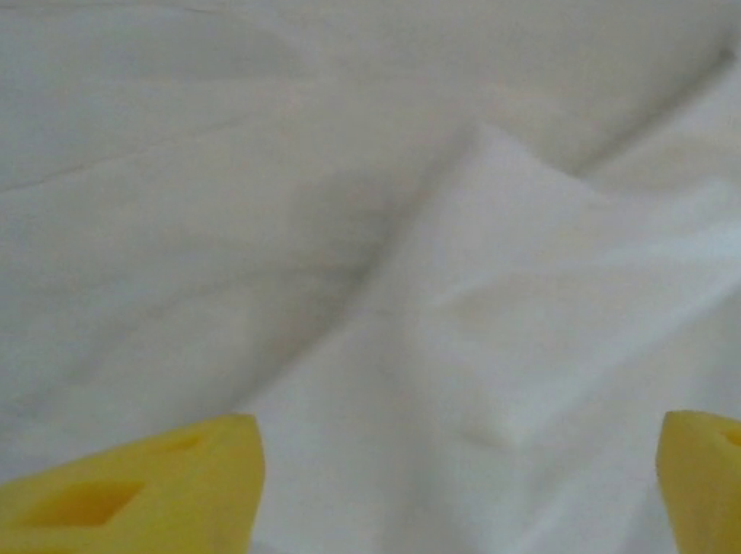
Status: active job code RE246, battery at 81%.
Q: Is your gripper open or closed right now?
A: It is open.
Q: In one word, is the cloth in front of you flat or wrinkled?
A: Wrinkled
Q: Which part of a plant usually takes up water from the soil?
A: The roots
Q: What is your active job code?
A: My active job code is RE246.
Q: Within 2 centimetres, is the end effector aimed at the spot at pixel (551,313)? Answer yes or no.
A: No
Q: how far do I still have to push forward to be even with the spot at pixel (551,313)
Measure in centimeters.
A: 8.8 centimetres
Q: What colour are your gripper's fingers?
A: My gripper's fingers are yellow.
